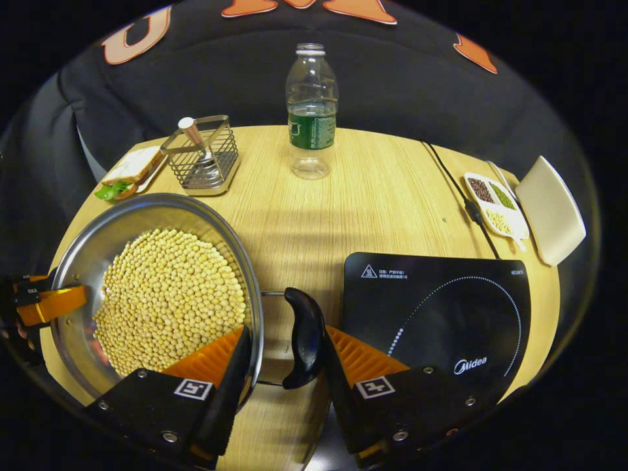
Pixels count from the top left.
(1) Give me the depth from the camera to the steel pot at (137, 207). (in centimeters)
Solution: 15.3
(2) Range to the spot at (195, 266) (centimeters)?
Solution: 17.2
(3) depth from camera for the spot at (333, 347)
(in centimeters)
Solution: 10.7
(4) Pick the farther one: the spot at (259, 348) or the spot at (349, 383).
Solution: spot at (259, 348)
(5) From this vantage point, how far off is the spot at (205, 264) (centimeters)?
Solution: 17.4
